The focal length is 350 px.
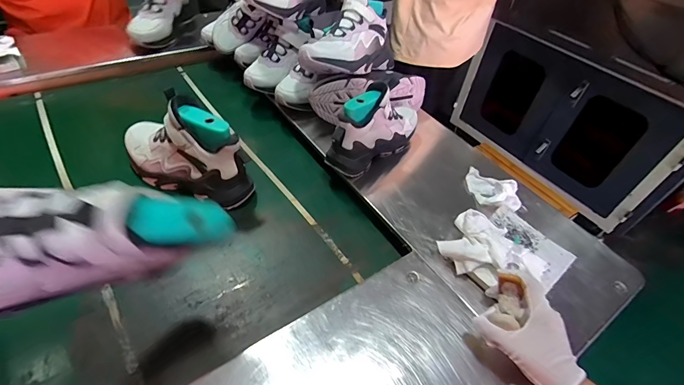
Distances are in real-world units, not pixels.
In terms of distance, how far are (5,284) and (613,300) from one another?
716 millimetres

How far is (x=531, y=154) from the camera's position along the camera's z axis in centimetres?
172.3

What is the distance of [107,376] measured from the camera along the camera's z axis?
1.364ft

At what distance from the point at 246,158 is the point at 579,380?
0.624 metres

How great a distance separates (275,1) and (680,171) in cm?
152.9

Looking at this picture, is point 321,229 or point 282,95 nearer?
point 321,229

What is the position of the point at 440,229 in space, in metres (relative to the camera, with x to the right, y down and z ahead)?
(0.163, 0.061, 0.584)

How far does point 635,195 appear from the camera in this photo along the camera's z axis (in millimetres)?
1402

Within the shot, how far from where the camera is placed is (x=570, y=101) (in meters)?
1.495

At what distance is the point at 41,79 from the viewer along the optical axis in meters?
0.799

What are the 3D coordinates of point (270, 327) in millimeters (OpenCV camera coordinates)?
(-98, 183, 480)

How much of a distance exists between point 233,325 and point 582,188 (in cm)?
167.5

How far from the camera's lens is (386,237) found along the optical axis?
607 millimetres

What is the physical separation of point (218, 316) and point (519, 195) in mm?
549

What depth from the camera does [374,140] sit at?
63.7 centimetres

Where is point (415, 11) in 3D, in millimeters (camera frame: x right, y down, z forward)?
(201, -495, 965)

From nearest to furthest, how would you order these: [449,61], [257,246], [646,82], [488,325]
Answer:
[488,325] → [257,246] → [449,61] → [646,82]

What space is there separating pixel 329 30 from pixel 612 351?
4.816 ft

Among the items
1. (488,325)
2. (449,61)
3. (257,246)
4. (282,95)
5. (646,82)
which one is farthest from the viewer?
(646,82)

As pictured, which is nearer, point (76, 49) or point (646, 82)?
point (76, 49)

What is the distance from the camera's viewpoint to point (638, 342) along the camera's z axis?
1.268 metres

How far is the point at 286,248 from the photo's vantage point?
0.567 m
